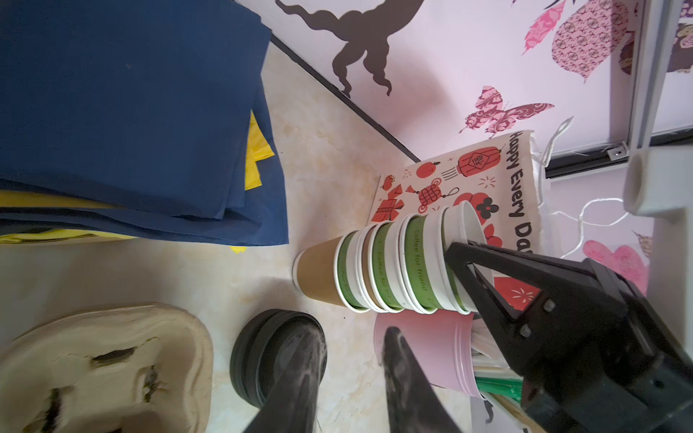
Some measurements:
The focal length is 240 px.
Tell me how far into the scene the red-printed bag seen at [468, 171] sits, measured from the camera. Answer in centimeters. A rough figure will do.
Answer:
The camera is 37 cm from the red-printed bag seen at [468, 171].
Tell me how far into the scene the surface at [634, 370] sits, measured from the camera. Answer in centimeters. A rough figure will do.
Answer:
The camera is 10 cm from the surface at [634, 370].
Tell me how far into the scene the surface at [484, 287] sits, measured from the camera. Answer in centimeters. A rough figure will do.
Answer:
The camera is 18 cm from the surface at [484, 287].
